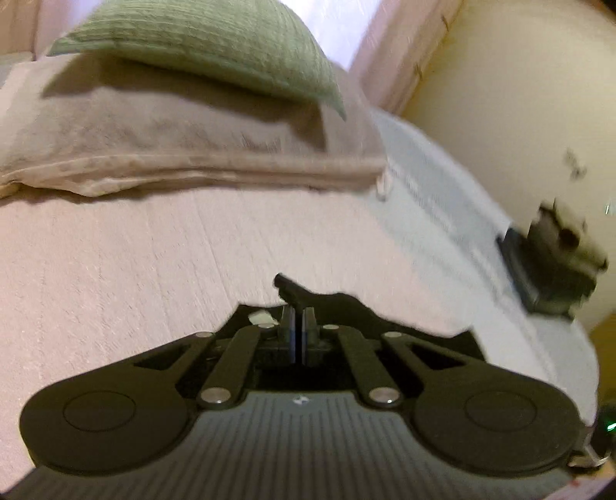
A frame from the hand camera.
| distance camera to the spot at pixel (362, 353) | 83 millimetres. |
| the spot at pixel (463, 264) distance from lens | 548 millimetres. |
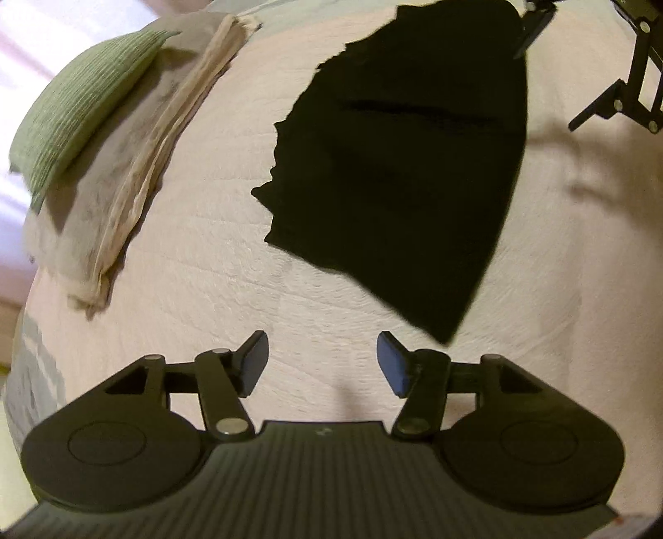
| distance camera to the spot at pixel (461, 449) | 53 millimetres. |
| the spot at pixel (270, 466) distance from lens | 51 millimetres. |
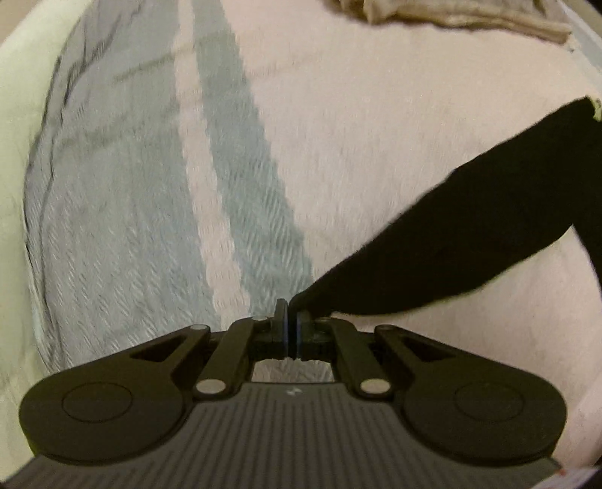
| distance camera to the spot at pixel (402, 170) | 283 millimetres. |
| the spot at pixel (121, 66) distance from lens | 381 millimetres. |
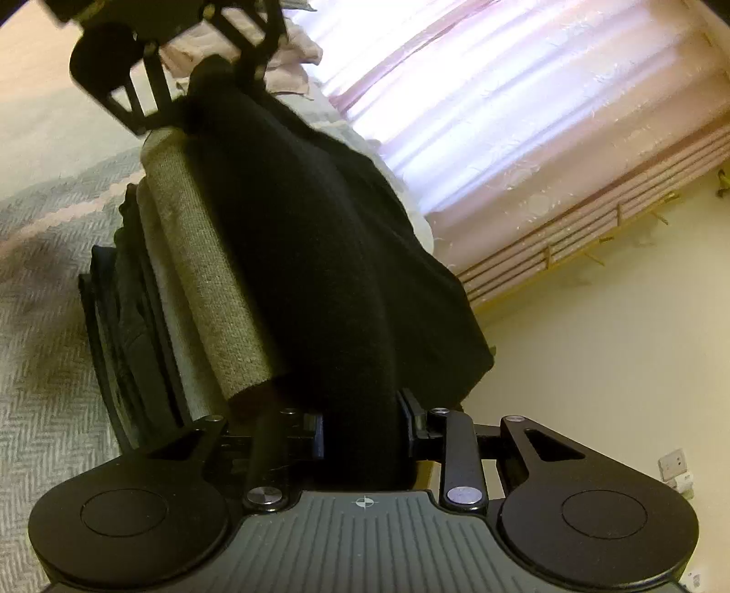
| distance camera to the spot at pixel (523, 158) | 1330 millimetres. |
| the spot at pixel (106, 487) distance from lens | 46 millimetres. |
